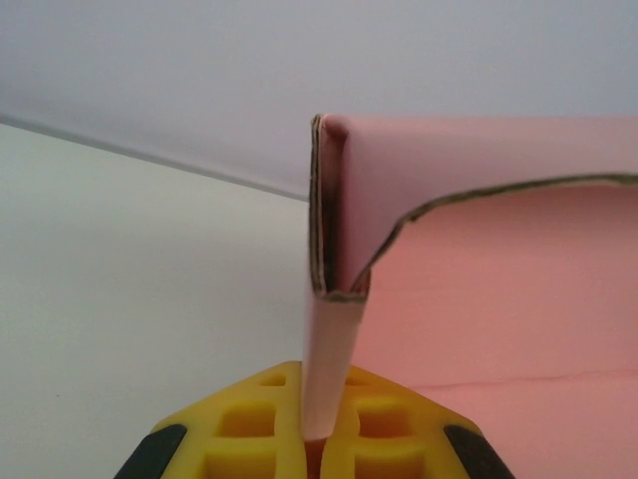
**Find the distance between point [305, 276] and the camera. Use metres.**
0.416 metres

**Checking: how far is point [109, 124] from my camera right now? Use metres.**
0.496 metres

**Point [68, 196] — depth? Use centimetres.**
38.6 centimetres

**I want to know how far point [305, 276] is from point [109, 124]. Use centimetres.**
32.5 centimetres

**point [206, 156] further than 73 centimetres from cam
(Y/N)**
N

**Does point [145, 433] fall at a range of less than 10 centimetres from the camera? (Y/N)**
N

